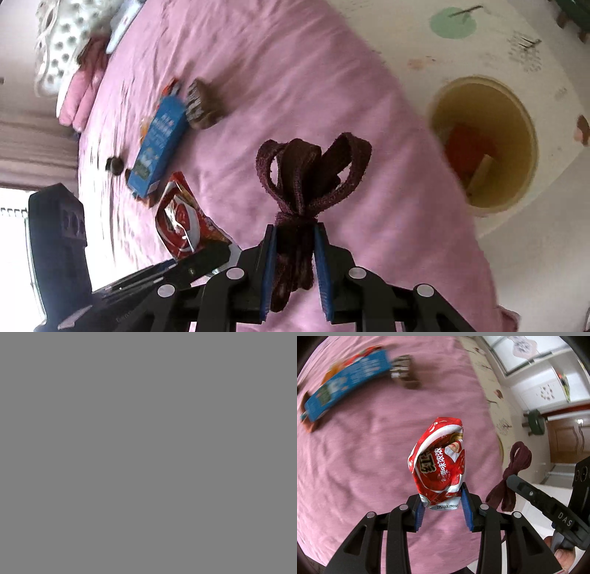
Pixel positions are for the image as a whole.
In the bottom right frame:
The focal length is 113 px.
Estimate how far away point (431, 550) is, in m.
0.169
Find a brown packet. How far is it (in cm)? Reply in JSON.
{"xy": [405, 372], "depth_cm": 13.5}
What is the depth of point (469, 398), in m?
0.212
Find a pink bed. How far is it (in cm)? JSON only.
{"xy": [361, 454], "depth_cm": 13.8}
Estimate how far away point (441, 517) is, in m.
0.182
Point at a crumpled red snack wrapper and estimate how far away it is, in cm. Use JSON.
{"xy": [440, 464], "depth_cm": 8.7}
